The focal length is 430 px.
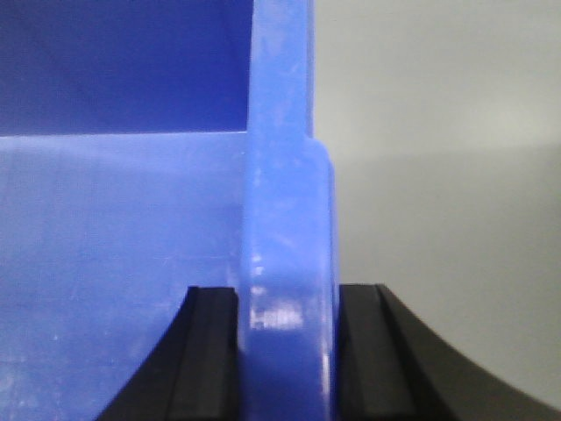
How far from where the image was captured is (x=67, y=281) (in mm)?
283

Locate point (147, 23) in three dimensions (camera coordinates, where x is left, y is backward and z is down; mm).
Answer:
(67, -222, -88)

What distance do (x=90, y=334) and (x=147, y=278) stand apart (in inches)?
1.82

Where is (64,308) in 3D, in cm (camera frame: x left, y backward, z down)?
(13.6, -27.6, 7.1)

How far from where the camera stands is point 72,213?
0.976 feet

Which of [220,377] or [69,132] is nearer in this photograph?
[220,377]

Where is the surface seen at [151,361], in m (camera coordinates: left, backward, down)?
(0.024, -0.083, 0.031)

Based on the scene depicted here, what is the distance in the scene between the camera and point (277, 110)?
0.367ft

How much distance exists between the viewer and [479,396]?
0.07 m

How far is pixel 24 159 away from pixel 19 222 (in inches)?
2.08

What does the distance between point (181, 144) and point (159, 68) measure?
81 millimetres

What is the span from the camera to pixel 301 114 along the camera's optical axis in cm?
11.1

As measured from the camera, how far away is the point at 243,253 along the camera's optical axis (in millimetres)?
99

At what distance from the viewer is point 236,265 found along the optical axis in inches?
11.08

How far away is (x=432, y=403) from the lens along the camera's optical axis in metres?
0.07

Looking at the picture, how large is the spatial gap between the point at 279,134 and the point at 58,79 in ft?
0.68

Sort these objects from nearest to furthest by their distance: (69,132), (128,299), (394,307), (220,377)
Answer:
(220,377) → (394,307) → (128,299) → (69,132)

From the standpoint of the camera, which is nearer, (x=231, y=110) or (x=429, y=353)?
(x=429, y=353)

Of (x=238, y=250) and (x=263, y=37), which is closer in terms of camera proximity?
(x=263, y=37)

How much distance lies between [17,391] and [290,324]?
0.25 m

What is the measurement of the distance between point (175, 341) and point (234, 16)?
0.17 metres

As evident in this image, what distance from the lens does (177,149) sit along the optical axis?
0.32m

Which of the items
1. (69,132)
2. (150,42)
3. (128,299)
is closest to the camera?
(150,42)
